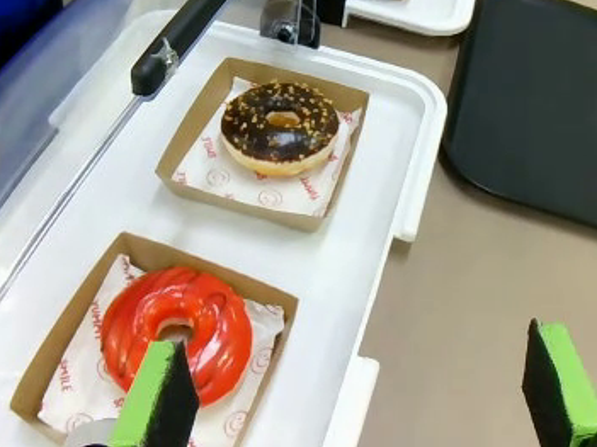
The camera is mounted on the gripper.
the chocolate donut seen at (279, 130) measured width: 0.092 meters.
